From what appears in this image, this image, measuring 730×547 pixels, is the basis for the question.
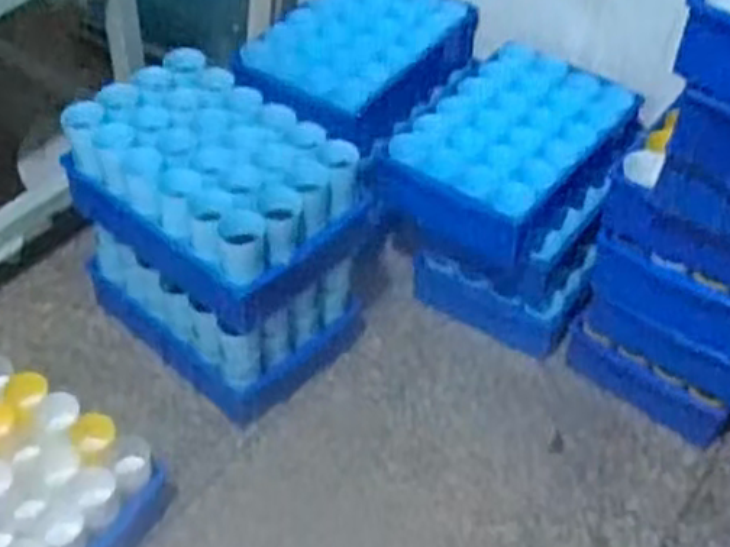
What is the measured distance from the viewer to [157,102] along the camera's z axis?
161.6 cm

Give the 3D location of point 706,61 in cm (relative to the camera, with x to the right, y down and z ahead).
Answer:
(40.9, -25.4, 122.9)

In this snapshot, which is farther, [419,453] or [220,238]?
[419,453]

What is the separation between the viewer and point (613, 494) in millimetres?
1540

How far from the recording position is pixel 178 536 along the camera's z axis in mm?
1480

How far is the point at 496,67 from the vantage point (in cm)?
189.1

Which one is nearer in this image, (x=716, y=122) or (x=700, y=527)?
(x=716, y=122)

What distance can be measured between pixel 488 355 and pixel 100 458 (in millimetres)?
693

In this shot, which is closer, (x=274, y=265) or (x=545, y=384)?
(x=274, y=265)

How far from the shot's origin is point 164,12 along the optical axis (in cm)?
211.8

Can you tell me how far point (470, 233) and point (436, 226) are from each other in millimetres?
66

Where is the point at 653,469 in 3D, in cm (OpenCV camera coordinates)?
(44.4, 30.1, 157.3)

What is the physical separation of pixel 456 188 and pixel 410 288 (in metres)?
0.261

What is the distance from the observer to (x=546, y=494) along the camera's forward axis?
154.6 cm

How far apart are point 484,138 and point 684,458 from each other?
1.983ft

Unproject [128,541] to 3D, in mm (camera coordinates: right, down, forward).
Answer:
(-328, 372, 1406)

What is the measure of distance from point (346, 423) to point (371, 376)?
12.2 centimetres

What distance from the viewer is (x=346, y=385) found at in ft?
5.506

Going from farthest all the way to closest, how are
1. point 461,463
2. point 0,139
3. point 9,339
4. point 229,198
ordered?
point 0,139, point 9,339, point 461,463, point 229,198

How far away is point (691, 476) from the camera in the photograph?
1.569 m

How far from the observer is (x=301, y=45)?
1945mm

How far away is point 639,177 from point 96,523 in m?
0.888

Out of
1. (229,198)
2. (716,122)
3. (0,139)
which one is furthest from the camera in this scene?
(0,139)
